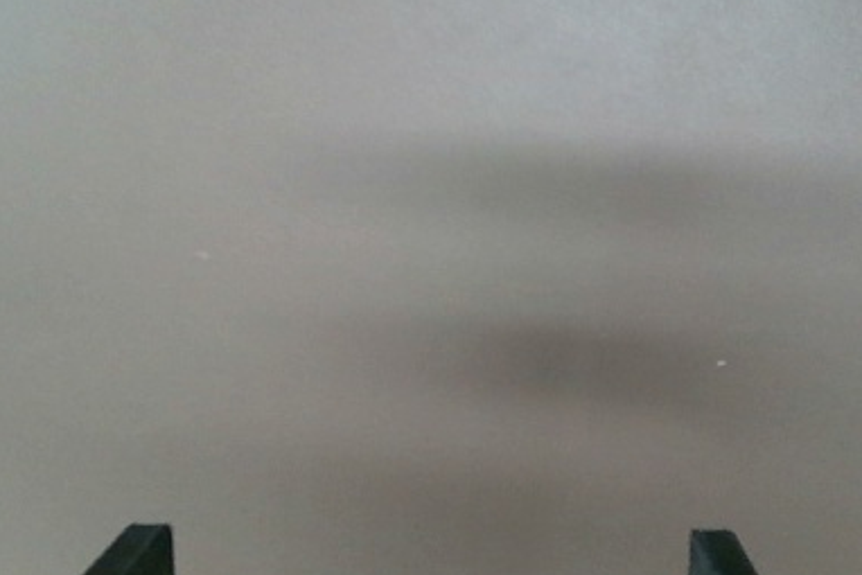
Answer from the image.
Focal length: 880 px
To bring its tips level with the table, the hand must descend 273 millimeters.
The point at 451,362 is 0 millimeters above the table.
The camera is 422 millimeters above the table.
